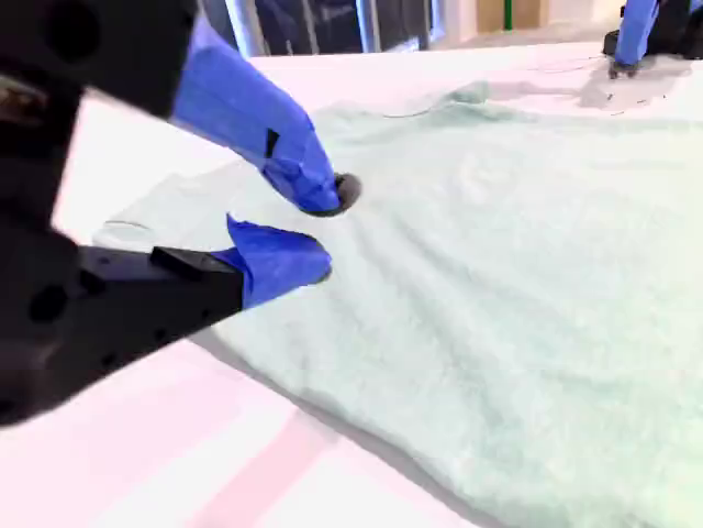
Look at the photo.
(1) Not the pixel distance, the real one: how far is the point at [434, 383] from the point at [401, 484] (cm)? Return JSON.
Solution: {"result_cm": 5.2}
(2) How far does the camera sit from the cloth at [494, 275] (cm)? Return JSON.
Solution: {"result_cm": 26.5}
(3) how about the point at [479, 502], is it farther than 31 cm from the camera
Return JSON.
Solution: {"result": false}
